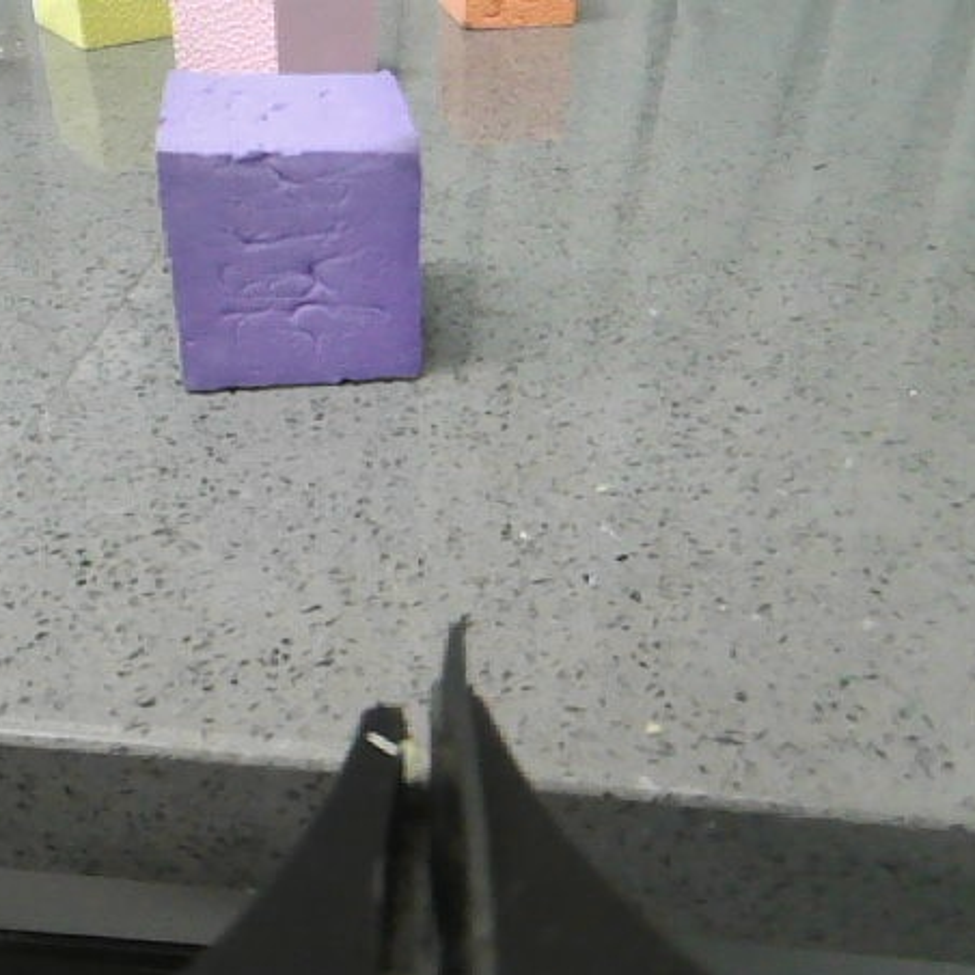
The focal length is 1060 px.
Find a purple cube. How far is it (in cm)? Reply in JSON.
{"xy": [287, 171], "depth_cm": 23.3}
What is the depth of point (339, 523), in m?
0.220
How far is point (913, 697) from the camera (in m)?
0.182
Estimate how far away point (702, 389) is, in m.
0.263
